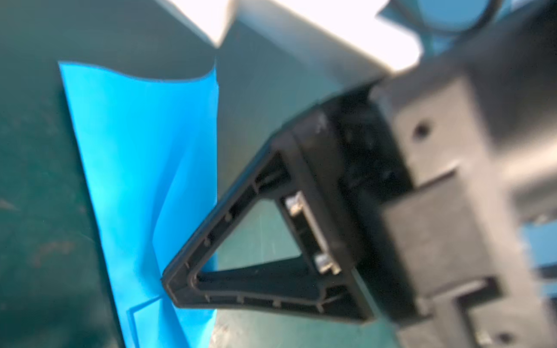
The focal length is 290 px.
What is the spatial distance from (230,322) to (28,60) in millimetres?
148

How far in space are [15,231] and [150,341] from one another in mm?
69

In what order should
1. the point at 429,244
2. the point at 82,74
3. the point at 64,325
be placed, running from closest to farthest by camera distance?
1. the point at 429,244
2. the point at 64,325
3. the point at 82,74

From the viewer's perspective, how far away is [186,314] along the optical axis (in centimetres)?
12.6

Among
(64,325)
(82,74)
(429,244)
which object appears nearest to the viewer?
(429,244)

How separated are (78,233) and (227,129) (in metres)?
0.099

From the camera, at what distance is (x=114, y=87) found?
0.126m

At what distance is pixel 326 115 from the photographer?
0.085 meters

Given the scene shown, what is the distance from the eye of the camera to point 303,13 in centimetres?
7.9

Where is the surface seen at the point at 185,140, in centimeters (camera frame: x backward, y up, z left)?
(-14.9, 1.6, 5.0)

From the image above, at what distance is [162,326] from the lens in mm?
118

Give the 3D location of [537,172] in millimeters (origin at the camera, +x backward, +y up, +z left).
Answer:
(-77, 0, -56)

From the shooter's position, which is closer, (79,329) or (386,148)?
(386,148)

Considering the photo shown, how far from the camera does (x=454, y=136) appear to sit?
0.066 m

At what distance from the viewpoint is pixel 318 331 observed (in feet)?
0.646

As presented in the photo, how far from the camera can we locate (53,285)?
0.093 meters

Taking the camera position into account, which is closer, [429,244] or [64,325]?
[429,244]

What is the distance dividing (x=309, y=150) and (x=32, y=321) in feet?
0.367

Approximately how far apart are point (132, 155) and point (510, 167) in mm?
130

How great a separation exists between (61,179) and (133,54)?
7.0 cm

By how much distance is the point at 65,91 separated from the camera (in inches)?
4.37

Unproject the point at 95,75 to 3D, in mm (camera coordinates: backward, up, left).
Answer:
(-121, 42, 83)

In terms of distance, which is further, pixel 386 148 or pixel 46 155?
pixel 46 155
